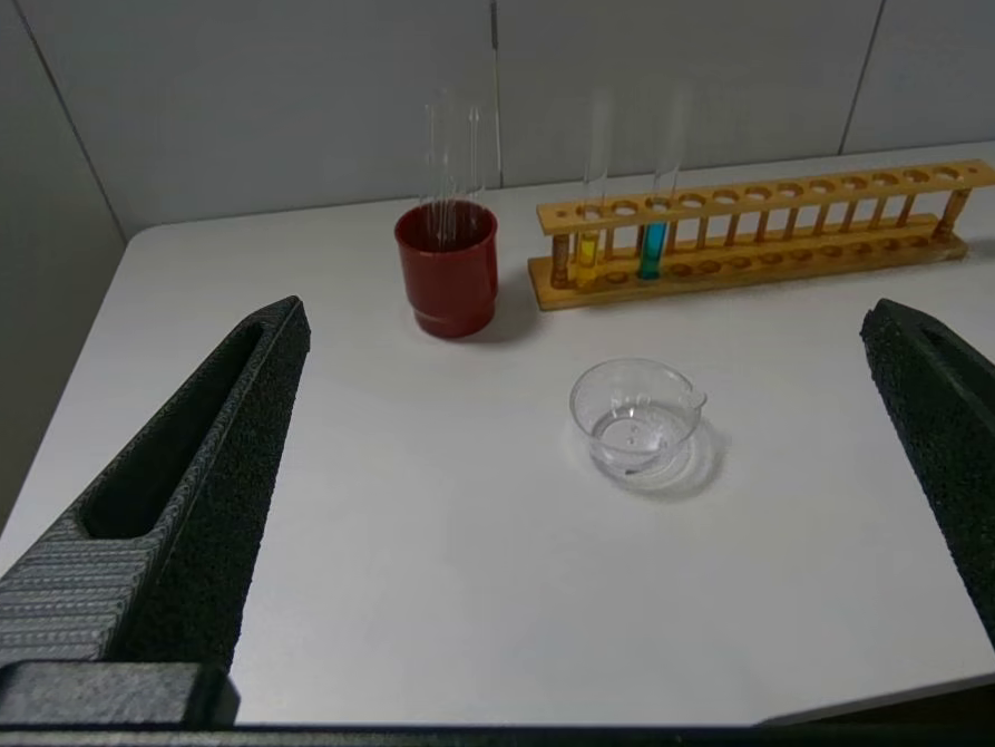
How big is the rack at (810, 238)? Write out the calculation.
Real size ≈ 39.1 cm
Opposite edges: (532, 259), (962, 209)
Size in the image = √((962 − 532)² + (259 − 209)²) = 433 px
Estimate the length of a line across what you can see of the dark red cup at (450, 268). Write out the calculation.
Real size ≈ 7.4 cm
Opposite edges: (402, 270), (495, 268)
Size in the image = √((495 − 402)² + (270 − 268)²) = 93 px
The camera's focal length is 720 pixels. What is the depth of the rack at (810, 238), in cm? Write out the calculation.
Depth = focal length × real size / size in the image = 720 × 39.1 / 433 = 65.0 cm
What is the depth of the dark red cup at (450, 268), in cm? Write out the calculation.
Depth = focal length × real size / size in the image = 720 × 7.4 / 93 = 57.3 cm
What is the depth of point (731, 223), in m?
0.646
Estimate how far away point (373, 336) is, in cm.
59.9
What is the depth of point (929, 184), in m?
0.602
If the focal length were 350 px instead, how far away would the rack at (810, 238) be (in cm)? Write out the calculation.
Depth = focal length × real size / size in the image = 350 × 39.1 / 433 = 31.6 cm
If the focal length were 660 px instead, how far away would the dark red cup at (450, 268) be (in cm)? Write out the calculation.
Depth = focal length × real size / size in the image = 660 × 7.4 / 93 = 52.5 cm
